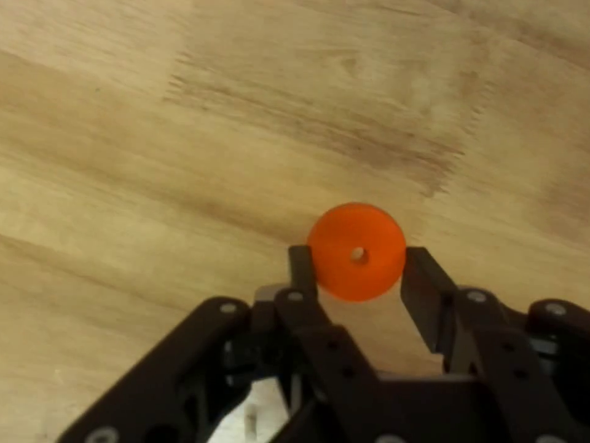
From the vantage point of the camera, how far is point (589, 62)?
0.208 m

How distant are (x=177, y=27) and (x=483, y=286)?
7.40 inches

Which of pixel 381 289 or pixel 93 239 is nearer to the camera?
pixel 381 289

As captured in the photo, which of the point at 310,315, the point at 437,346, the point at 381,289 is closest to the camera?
the point at 310,315

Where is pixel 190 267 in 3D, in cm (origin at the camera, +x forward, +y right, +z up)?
(20.9, -4.9, -2.1)

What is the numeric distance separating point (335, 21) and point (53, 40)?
11.4cm

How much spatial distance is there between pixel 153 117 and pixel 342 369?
14.2cm

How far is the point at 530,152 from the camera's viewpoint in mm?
216

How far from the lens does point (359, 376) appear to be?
8.7cm

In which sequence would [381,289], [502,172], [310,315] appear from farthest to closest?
[502,172]
[381,289]
[310,315]

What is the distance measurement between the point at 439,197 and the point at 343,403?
156 millimetres

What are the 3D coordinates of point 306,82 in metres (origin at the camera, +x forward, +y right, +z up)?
(0.194, 0.005, 0.059)

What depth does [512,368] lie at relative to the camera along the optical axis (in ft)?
0.300

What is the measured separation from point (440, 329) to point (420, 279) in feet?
0.066

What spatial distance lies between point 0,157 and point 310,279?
0.474ft

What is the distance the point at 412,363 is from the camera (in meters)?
0.240

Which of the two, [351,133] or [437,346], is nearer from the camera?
[437,346]

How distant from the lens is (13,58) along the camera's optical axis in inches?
6.94

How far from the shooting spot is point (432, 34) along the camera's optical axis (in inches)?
7.69

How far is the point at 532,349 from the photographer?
9.8cm

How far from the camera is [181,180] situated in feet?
0.649

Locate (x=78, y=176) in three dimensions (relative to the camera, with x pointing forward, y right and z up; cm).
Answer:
(19.2, -9.4, 1.9)

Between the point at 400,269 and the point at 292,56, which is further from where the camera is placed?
the point at 292,56
